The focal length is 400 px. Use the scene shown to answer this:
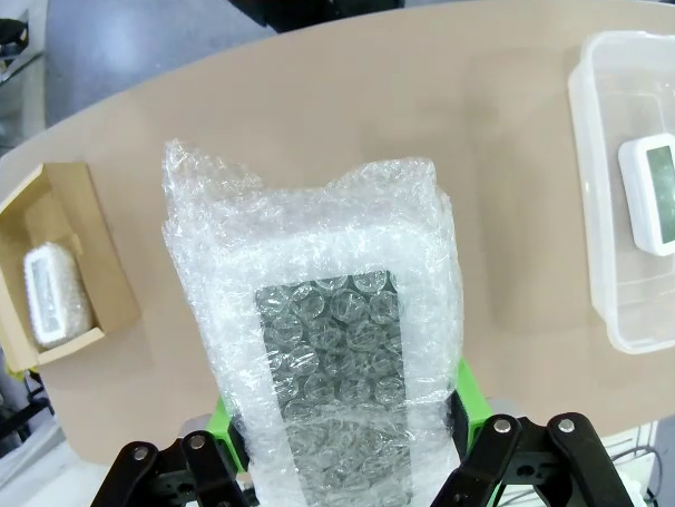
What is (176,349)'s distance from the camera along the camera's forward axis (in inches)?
20.80

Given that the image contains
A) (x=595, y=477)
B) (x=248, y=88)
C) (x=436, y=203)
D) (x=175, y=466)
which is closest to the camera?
(x=595, y=477)

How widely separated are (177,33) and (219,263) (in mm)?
1656

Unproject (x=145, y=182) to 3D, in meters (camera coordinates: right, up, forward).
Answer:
(-0.257, 0.096, 0.496)

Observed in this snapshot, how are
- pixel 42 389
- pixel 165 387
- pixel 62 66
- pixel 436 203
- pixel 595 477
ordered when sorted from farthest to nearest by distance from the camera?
pixel 42 389 → pixel 62 66 → pixel 165 387 → pixel 436 203 → pixel 595 477

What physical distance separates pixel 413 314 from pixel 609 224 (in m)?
0.316

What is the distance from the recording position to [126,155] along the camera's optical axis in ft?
1.624

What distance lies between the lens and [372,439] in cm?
12.4

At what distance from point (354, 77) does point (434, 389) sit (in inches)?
15.60

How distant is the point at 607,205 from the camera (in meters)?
0.322

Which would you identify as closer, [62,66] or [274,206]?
[274,206]

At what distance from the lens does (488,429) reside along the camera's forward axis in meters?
0.100

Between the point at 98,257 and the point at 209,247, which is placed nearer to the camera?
the point at 209,247

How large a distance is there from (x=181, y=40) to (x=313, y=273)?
164.0 cm

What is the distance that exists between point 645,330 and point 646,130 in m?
0.242

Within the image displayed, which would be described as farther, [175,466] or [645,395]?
[645,395]

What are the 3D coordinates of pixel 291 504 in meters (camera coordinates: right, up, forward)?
(-0.017, -0.093, 0.130)

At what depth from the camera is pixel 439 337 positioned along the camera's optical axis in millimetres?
118

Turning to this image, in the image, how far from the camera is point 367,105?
0.436 metres

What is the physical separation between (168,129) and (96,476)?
173.9 centimetres

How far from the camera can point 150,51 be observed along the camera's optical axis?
1.397m

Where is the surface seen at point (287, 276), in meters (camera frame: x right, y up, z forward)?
(-0.014, -0.006, 0.111)

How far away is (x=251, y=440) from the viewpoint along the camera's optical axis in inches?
4.81
